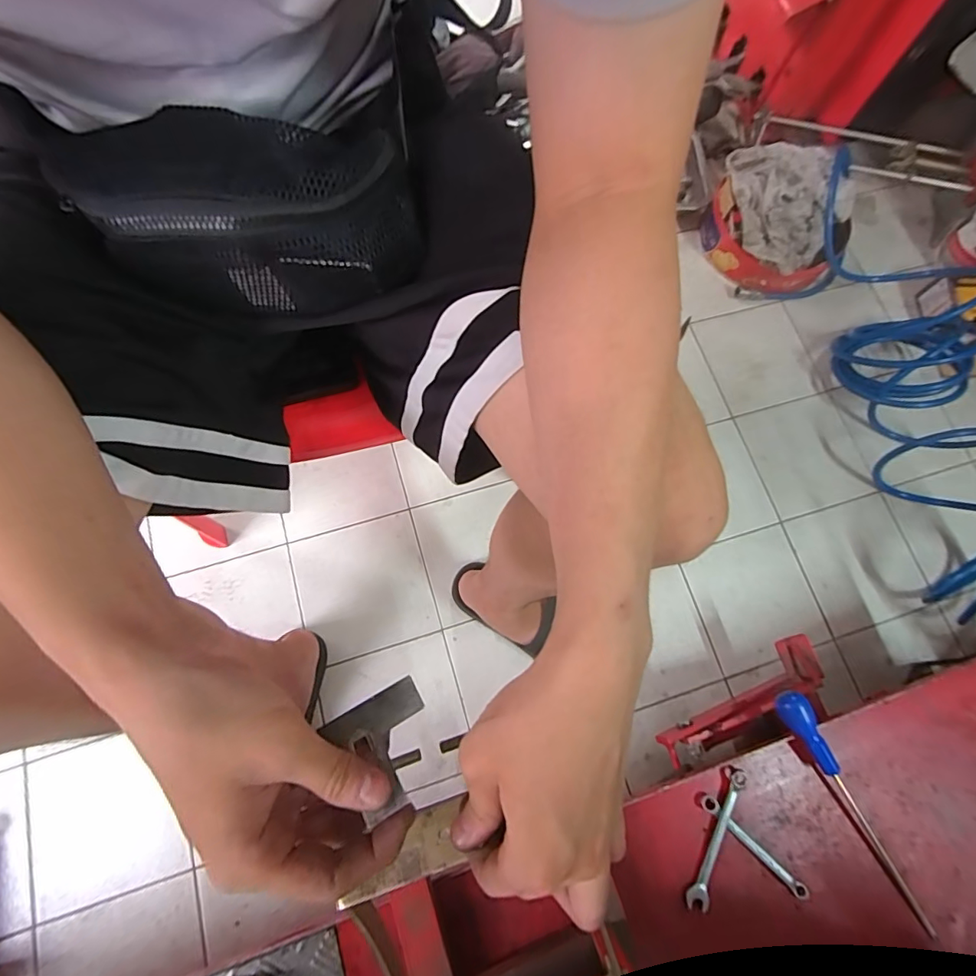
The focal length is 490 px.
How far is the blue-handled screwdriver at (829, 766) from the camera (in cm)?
53.3
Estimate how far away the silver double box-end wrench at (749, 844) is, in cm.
53.0
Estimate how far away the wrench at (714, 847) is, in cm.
53.0
